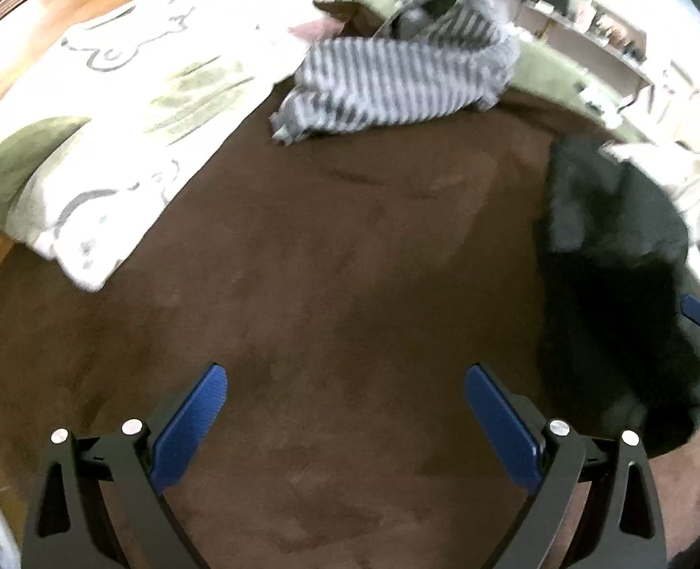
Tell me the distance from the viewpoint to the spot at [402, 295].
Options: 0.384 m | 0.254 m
0.254 m
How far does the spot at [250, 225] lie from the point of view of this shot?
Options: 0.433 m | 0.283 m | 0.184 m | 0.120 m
0.283 m
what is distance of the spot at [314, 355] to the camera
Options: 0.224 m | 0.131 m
0.224 m
